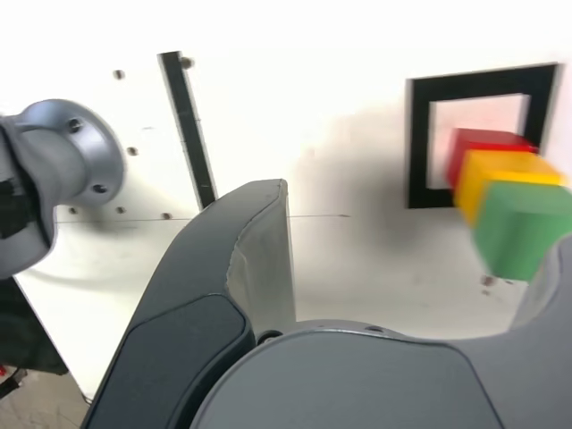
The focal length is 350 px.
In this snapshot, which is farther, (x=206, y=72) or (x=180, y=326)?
(x=206, y=72)

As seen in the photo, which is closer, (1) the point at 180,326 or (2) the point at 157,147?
(1) the point at 180,326

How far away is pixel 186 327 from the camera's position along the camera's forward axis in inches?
2.73

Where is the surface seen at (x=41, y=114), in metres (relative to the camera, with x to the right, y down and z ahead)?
(-0.212, -0.088, 0.303)

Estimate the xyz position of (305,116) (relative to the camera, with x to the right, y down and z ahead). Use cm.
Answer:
(1.8, -7.9, 28.0)

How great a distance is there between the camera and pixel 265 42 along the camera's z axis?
260 mm

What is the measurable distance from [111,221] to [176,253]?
0.32 meters

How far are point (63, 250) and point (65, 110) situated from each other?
17.8 centimetres

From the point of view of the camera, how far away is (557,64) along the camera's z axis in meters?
0.23

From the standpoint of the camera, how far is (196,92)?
287mm

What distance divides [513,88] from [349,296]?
228mm

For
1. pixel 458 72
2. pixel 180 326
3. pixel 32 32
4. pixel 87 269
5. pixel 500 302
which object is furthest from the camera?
pixel 87 269

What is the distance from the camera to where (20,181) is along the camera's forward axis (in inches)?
9.97

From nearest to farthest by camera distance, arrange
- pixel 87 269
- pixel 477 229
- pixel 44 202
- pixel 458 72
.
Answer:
pixel 477 229
pixel 458 72
pixel 44 202
pixel 87 269

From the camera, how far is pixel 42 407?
1761mm

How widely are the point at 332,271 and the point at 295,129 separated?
0.14 m

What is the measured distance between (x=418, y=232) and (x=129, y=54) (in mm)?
288

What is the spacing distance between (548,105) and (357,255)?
0.19 m

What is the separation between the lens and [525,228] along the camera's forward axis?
16.8 centimetres

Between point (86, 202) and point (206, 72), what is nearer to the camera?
point (206, 72)

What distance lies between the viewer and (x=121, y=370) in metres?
0.06

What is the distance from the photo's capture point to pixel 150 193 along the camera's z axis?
0.34 meters

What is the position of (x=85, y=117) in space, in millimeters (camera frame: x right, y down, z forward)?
(-175, -86, 306)
